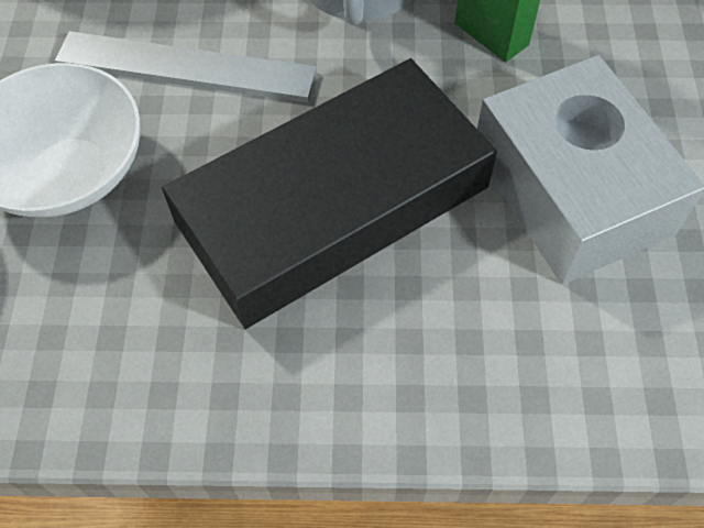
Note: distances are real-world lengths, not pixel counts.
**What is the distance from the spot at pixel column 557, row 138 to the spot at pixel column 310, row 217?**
around 131 millimeters

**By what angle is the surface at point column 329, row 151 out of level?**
around 0 deg

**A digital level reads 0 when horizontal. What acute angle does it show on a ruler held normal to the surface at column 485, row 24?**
around 0 deg

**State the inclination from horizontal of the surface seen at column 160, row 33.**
around 0 deg

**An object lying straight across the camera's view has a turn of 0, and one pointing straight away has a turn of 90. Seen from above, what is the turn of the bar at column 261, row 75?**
around 11 deg

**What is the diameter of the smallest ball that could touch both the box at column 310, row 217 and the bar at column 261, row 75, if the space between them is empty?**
around 30 millimeters

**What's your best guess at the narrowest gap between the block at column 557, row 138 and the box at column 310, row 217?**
around 5 millimeters

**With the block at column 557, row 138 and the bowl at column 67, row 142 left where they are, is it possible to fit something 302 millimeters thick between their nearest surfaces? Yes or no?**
no

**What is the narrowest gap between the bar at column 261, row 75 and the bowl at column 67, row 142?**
around 34 millimeters

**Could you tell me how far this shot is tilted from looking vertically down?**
around 29 deg

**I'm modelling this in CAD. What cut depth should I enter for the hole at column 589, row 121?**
around 22 millimeters

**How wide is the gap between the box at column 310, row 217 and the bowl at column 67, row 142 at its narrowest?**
around 24 millimeters

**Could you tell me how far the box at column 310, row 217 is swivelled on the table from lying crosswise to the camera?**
around 33 deg

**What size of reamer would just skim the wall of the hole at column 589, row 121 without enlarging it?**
around 36 millimeters

